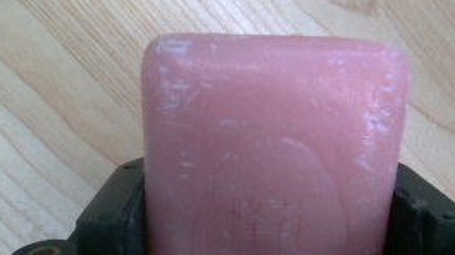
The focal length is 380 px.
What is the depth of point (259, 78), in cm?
5.9
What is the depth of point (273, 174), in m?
0.062
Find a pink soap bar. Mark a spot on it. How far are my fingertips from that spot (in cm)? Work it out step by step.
Where the fingertips would meet: at (266, 193), depth ~ 11.2 cm
Pink soap bar: at (274, 111), depth ~ 6.0 cm
Forward = object depth - fingertip depth = 6.0 - 11.2 = -5.2 cm
Right of the fingertips ~ -0.3 cm
Down from the fingertips ~ -1.6 cm
Distance = sqrt(forward**2 + right**2 + down**2) = sqrt((-5.2)**2 + (-0.3)**2 + (-1.6)**2) = 5.4 cm
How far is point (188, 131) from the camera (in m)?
0.061
